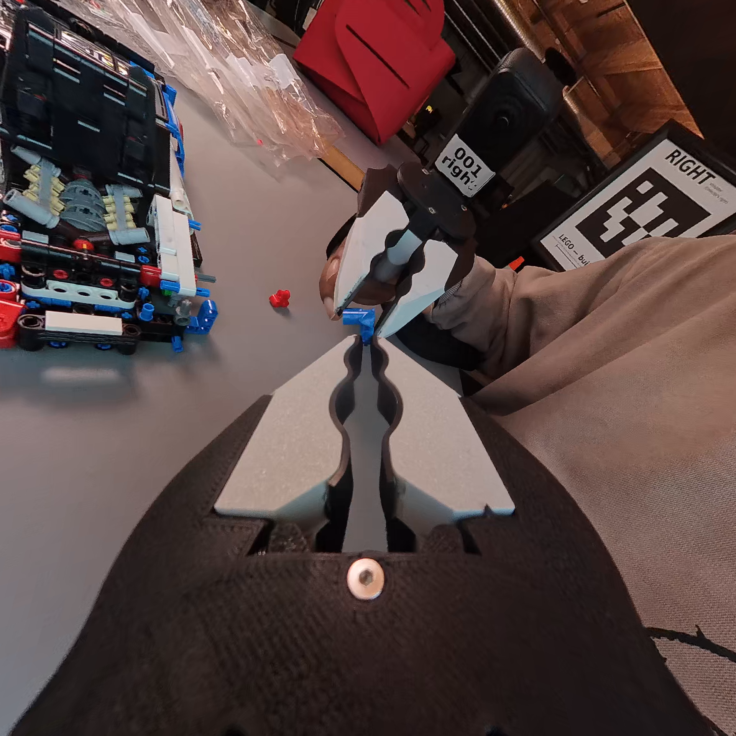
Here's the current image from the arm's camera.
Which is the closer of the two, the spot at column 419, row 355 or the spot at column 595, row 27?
the spot at column 419, row 355
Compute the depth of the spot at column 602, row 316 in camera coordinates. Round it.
about 31 cm
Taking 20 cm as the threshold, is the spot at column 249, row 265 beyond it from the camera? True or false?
true
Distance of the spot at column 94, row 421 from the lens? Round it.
about 14 cm
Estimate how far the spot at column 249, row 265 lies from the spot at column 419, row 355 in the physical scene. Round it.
about 21 cm
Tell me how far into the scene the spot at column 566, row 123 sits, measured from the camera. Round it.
about 467 cm
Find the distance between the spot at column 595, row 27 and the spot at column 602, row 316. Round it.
about 641 cm
